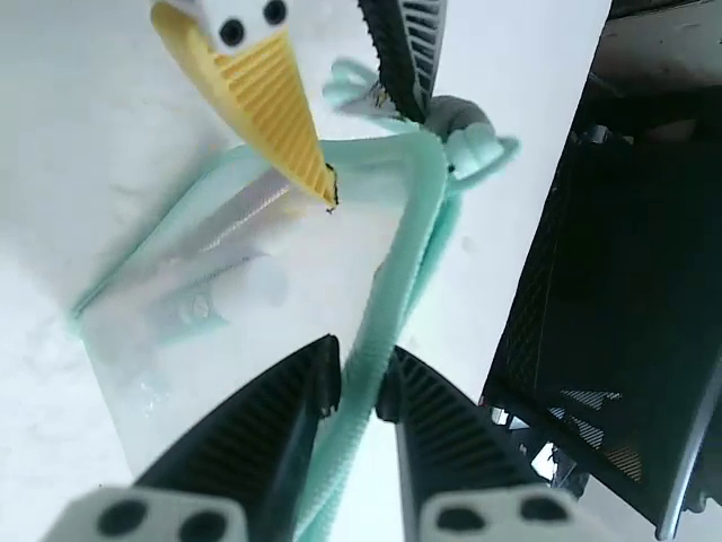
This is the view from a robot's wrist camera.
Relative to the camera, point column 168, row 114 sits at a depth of twenty-five centimetres.
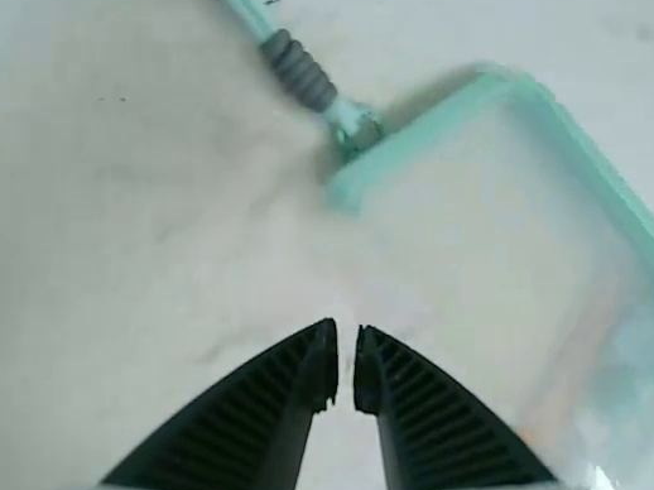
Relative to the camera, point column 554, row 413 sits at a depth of twenty-six centimetres.
